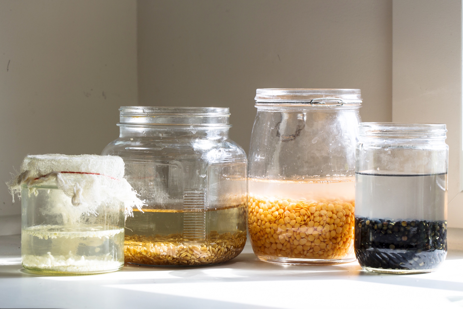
### Please give distance of the glass jar located at (x=303, y=175) from the metal clasp on jar located at (x=324, y=103). Measure in centimetres. Return JSON.
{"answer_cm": 7.1}

### How far does the jar rim located at (x=174, y=116) lie from the point of view of this shot? Measure in centimetres. Return JSON.
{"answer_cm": 72.2}

### which is nearer, the cheesecloth cover located at (x=79, y=180) or the spot at (x=92, y=66)
Return JSON.
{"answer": "cheesecloth cover located at (x=79, y=180)"}

### Say which is nearer to the lens: the spot at (x=251, y=84) or the metal clasp on jar located at (x=324, y=103). Return JSON.
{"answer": "metal clasp on jar located at (x=324, y=103)"}

### Determine whether the glass jar located at (x=303, y=175) is located at a distance greater than 100 cm from the camera. Return JSON.
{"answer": false}

### How far off is the spot at (x=64, y=174) from whoever took this picture? Measure in centimetres. Return JSON.
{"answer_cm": 66.0}

### Estimate, in the real 3D scene, the distance from the spot at (x=64, y=174) to the spot at (x=425, y=192). Measure in centimetres. Return JSON.
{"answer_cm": 31.6}

